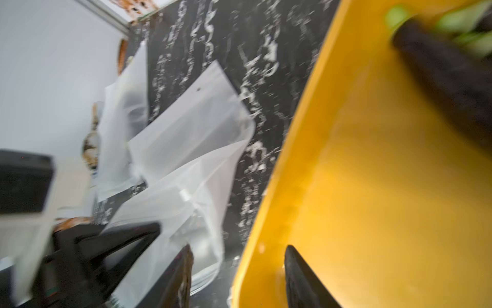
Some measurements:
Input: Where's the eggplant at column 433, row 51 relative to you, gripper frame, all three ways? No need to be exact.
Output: right by 15 cm, then up by 10 cm, then forward by 9 cm
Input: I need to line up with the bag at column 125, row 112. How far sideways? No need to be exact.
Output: left by 27 cm
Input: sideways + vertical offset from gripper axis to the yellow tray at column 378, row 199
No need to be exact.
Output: right by 13 cm, then down by 2 cm
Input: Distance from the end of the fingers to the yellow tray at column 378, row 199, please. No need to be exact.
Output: 15 cm
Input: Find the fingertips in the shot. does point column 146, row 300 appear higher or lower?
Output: lower
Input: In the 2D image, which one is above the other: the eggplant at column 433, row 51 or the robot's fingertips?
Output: the eggplant at column 433, row 51
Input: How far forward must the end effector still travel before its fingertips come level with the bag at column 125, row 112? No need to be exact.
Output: 34 cm
